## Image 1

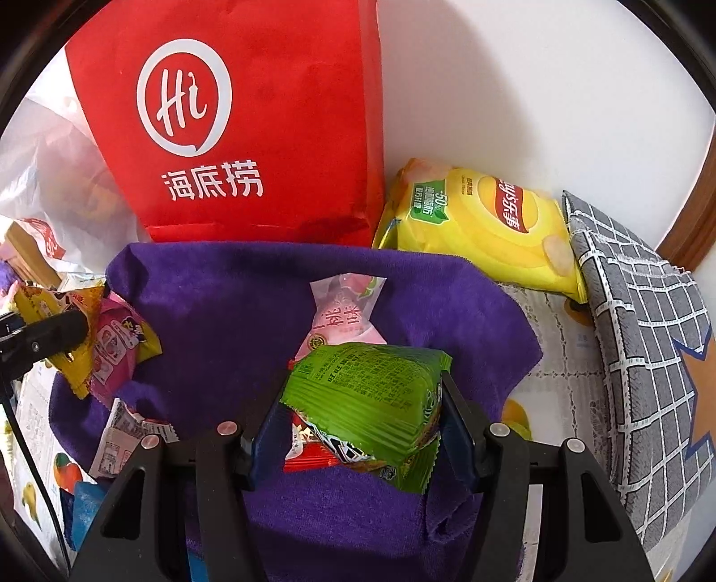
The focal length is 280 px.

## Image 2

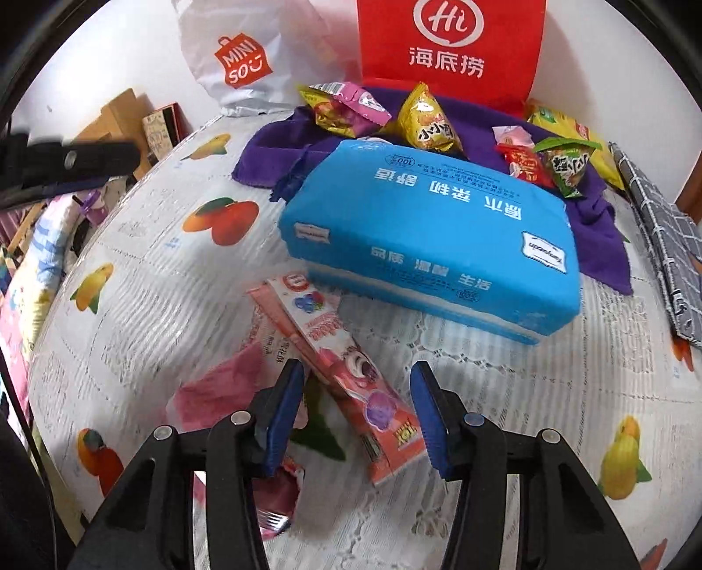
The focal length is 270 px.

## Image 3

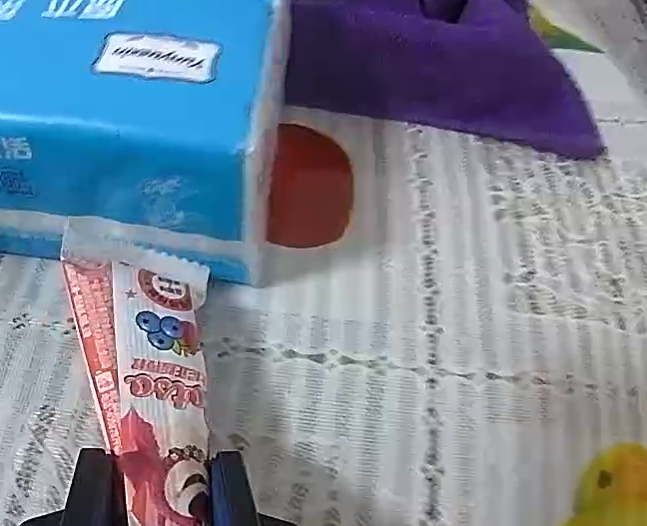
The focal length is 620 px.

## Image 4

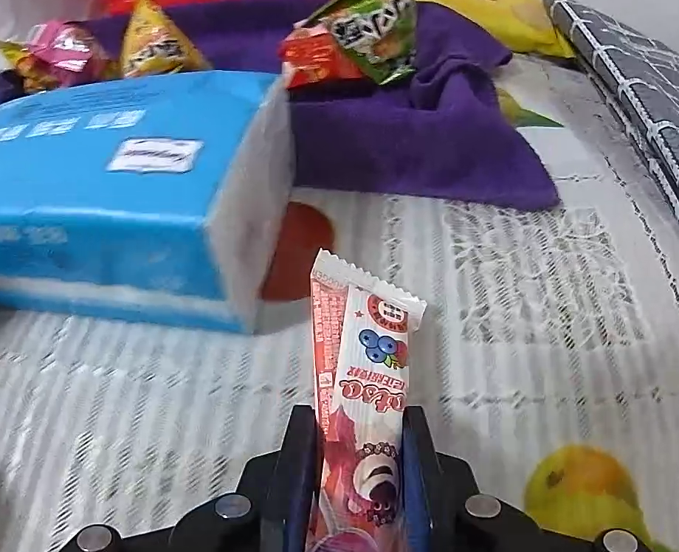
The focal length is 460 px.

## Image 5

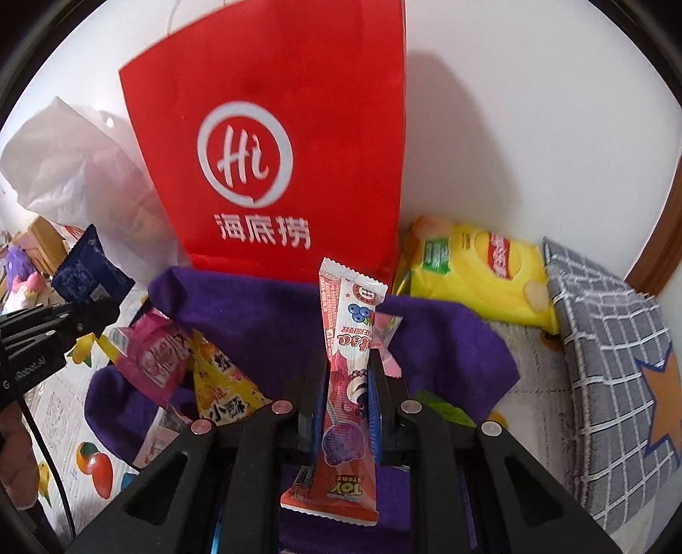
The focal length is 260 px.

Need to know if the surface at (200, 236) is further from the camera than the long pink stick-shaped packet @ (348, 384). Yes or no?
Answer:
Yes
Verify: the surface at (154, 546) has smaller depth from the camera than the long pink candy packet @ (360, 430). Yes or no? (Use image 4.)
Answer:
Yes
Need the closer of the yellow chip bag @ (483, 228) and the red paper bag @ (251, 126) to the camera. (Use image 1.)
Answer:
red paper bag
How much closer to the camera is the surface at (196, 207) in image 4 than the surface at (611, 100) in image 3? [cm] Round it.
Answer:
14
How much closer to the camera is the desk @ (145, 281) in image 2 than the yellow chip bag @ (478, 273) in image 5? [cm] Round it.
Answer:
5
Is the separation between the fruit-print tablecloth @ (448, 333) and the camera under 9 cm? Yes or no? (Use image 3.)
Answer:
No
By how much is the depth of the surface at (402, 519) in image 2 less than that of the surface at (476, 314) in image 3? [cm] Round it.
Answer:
7
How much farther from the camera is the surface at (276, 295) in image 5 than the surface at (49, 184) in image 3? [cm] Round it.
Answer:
11
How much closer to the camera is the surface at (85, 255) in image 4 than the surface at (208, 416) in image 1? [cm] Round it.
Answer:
3
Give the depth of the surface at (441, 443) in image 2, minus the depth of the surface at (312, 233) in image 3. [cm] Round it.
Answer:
-11
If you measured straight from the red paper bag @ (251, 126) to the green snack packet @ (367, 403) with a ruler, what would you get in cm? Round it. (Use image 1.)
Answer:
15
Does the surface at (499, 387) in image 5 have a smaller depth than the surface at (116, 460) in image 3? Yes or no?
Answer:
No
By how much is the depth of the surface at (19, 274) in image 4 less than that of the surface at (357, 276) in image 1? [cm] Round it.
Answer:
5
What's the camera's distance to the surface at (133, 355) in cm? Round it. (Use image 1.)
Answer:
15
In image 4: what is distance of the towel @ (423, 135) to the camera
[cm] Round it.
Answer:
18
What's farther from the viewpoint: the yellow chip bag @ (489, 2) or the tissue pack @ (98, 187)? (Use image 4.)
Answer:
yellow chip bag
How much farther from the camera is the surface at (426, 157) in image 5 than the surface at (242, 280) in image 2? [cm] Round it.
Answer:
7
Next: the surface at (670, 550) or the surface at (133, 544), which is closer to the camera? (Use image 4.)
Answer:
surface at (133, 544)
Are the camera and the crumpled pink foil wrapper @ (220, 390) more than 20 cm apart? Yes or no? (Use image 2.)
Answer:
No
